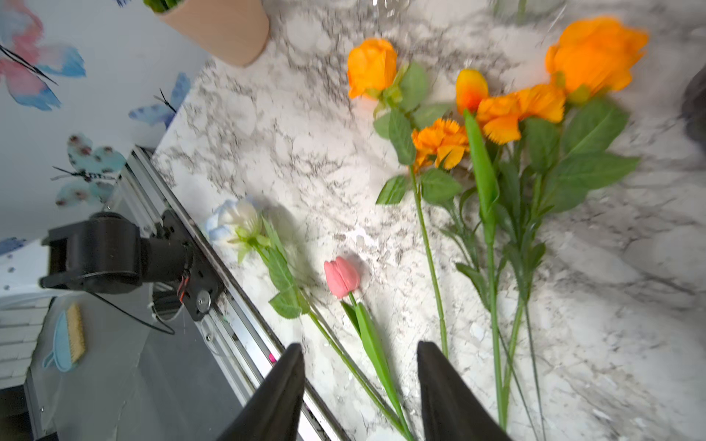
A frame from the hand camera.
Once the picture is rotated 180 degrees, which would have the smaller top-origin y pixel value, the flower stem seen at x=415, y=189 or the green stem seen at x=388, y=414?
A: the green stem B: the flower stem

A

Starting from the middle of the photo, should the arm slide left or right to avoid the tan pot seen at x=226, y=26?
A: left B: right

B

